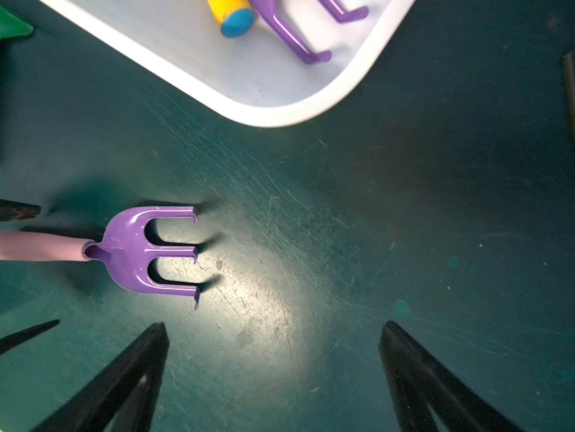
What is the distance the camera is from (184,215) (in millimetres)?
193

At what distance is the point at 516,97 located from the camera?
0.16 metres

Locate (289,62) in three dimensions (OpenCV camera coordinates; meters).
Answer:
(0.001, -0.102, 0.170)

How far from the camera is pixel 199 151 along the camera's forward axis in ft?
0.61

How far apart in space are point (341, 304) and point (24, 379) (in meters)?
0.33

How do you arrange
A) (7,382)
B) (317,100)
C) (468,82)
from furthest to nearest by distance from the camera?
(7,382) > (468,82) > (317,100)

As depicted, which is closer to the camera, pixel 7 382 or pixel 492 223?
pixel 492 223

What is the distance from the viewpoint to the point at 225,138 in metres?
0.18

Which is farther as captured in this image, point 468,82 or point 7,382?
point 7,382

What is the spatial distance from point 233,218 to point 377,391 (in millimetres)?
167

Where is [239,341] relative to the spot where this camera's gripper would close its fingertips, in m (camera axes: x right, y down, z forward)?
(-0.034, 0.051, 0.108)

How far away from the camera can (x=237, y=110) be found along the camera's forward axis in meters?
0.11

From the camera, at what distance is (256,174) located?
0.18 meters

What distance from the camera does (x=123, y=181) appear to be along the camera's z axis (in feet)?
0.65

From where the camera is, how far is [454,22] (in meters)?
0.16

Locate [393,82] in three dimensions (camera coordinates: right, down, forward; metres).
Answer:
(0.071, -0.085, 0.169)

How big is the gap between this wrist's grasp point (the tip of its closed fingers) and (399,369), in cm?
4.7

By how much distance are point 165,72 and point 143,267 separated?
156 mm

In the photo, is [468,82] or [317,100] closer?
[317,100]

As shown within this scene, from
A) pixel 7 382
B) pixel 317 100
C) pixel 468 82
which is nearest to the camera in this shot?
pixel 317 100

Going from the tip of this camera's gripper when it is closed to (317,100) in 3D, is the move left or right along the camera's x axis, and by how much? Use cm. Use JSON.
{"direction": "right", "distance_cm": 2.0}

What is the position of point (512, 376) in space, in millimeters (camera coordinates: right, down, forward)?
(155, 103, 186)

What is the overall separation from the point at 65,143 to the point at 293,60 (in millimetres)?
209

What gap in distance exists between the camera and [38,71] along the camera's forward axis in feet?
0.63

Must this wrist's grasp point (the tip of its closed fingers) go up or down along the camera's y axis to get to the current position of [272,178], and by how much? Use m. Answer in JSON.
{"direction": "up", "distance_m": 0.075}

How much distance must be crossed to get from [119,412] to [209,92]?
119mm

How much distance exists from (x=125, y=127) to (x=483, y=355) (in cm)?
31.8
